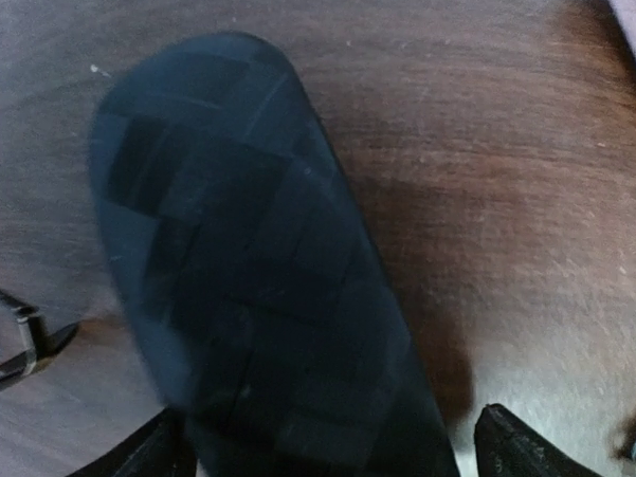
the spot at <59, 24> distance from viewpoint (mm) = 118
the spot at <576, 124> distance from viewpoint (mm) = 93
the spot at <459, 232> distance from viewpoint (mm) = 99
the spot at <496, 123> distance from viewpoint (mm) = 97
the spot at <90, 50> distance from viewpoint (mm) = 115
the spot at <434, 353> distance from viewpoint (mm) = 100
